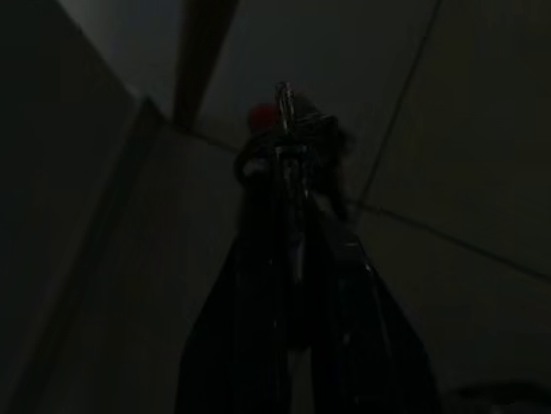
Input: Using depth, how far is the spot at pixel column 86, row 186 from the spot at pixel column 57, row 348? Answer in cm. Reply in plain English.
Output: It's about 21.1 centimetres.
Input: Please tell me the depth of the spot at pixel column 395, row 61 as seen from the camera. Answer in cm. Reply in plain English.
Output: Depth: 67.5 centimetres.
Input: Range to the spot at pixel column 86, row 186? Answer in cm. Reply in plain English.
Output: Close to 53.8 centimetres.
